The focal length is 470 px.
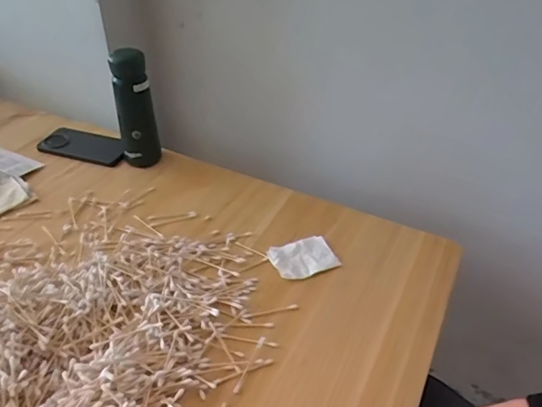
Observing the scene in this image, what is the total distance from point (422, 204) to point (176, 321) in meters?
0.414

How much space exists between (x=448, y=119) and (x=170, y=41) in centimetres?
50.7

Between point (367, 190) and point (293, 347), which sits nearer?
point (293, 347)

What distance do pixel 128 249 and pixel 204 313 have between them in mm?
156

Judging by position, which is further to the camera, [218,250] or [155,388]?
[218,250]

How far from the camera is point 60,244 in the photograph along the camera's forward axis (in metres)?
0.652

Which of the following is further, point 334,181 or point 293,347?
point 334,181

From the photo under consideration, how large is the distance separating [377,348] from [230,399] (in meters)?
0.177

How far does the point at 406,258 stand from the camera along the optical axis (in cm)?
61.8

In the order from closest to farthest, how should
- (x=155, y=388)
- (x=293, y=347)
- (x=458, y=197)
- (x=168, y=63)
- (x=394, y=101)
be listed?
(x=155, y=388), (x=293, y=347), (x=394, y=101), (x=458, y=197), (x=168, y=63)

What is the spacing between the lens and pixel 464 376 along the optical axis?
3.026ft

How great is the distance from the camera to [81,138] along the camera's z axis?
839 millimetres

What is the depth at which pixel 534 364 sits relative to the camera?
2.697 ft

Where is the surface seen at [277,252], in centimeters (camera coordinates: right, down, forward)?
(0.8, 6.6, 64.1)

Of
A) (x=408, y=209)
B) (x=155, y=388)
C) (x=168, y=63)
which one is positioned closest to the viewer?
(x=155, y=388)

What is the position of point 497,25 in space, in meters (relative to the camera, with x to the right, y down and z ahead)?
(0.184, -0.144, 0.382)

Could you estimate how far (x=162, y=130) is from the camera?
36.57 inches

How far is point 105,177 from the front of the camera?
77.9cm

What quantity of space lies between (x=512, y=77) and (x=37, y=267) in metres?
0.584

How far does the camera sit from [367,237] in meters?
0.647

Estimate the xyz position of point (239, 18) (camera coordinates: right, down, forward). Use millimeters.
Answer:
(-46, -269, 684)

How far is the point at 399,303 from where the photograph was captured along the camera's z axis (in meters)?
0.580

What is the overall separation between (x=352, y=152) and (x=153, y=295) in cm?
36.3
